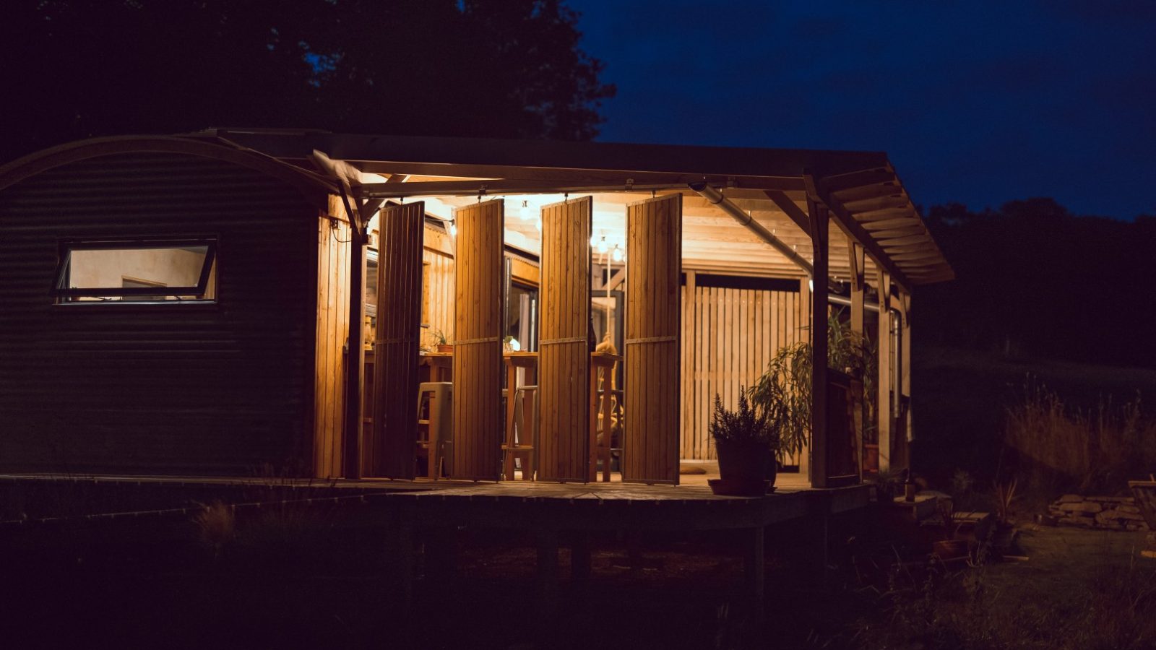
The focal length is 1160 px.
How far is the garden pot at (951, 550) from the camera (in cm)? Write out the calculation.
Opposite edges: (932, 551), (969, 548)
True span ~ 30.8 cm
Span in the image = sqrt((969 - 932)**2 + (551 - 548)**2) = 37 px
Depth = focal length * true span / span in the image = 1160 * 30.8 / 37 = 965.6 cm
